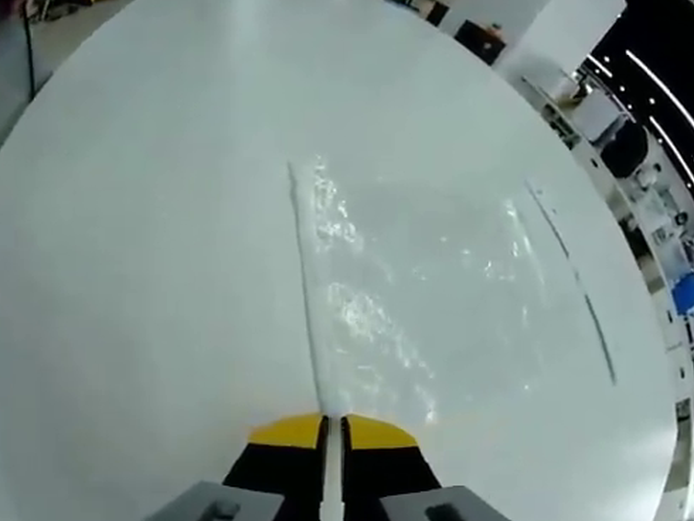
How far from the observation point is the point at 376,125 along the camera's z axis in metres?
0.26

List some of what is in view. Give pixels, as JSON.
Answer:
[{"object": "clear bag", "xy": [401, 290]}]

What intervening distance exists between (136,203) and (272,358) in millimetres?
115

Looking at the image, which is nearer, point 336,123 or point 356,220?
point 356,220

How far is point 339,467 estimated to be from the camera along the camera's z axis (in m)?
0.11

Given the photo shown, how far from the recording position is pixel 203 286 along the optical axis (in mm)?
130

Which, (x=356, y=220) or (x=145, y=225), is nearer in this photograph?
(x=145, y=225)

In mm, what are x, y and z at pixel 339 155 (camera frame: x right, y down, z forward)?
(-5, -79, 216)

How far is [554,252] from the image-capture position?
11.19 inches

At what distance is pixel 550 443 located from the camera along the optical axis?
0.16 metres

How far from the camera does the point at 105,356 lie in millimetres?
95

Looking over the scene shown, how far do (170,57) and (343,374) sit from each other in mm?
339

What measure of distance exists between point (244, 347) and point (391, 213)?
0.430 ft

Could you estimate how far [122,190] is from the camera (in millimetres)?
136

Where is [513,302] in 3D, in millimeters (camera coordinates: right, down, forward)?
(132, 31, 210)

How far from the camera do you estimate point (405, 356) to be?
5.97 inches

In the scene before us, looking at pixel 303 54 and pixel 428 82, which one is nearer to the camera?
pixel 303 54

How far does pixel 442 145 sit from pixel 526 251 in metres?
0.14
